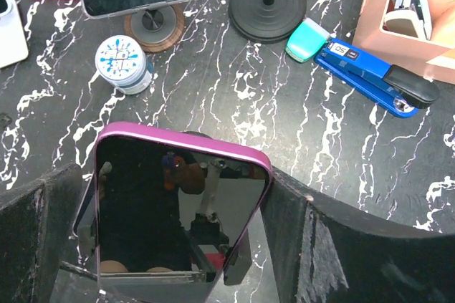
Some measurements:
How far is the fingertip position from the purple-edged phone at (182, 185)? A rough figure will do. About 0.02 m.
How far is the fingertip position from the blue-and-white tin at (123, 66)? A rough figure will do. About 0.28 m.
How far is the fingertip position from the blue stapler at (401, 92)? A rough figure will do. About 0.37 m.
